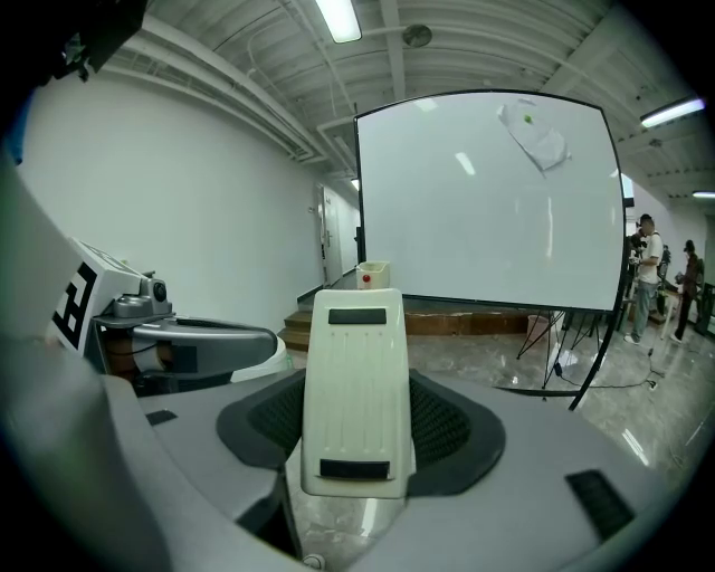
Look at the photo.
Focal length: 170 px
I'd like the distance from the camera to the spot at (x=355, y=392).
7.7 centimetres
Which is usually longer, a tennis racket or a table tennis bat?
A tennis racket
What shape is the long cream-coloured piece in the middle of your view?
A rounded rectangle
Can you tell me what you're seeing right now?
I see a wide fisheye view of an indoor room with grey and cream equipment up close, a large white board on a stand behind it, and a few people off to the right.
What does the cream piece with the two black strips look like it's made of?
It looks like it is made of hard plastic.
